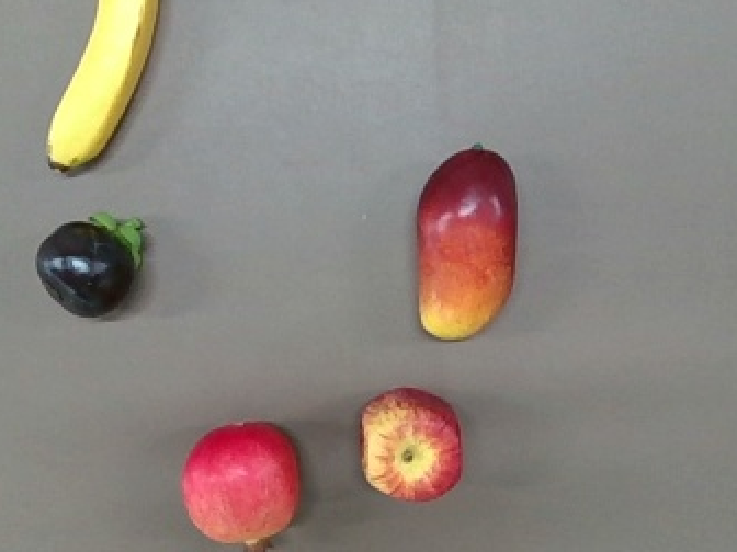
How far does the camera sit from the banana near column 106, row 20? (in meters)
0.520 m
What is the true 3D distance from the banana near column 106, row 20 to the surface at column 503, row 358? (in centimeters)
33.7 cm
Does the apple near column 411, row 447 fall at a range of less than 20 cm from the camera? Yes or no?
no
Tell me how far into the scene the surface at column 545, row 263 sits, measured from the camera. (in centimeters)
57.4 cm
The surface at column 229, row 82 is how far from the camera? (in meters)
0.560 m
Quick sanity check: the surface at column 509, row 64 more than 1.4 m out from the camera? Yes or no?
no
